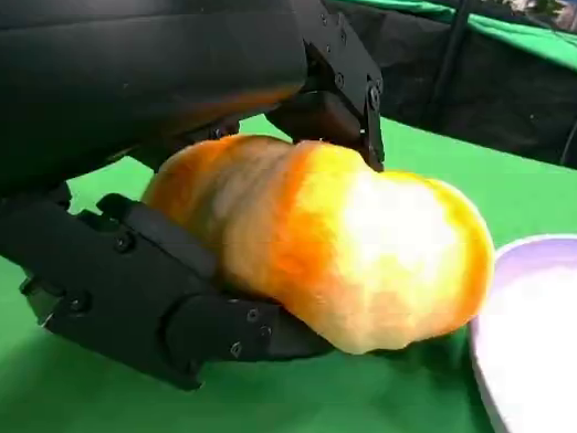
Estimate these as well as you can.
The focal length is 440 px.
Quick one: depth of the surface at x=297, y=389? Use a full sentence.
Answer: Relative to the camera, the surface at x=297, y=389 sits at a depth of 13.4 cm.
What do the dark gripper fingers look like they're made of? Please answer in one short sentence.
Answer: They look like black metal or hard plastic parts joined with screws.
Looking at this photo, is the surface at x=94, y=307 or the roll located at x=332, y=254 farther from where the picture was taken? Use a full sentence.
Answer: Out of the surface at x=94, y=307 and the roll located at x=332, y=254, the one further from the camera is the roll located at x=332, y=254.
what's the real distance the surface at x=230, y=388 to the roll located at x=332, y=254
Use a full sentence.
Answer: The estimated distance from the roll located at x=332, y=254 to the surface at x=230, y=388 is 5.6 cm.
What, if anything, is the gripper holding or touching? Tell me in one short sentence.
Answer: It is holding a rounded, orange-and-white item that looks like a bread roll.
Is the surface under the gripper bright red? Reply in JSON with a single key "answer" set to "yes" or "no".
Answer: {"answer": "no"}
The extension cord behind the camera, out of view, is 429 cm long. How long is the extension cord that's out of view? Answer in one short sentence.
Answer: The extension cord is 429 cm long.
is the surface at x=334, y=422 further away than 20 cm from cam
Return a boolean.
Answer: false
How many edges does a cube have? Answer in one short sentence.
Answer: A cube has 12 edges.
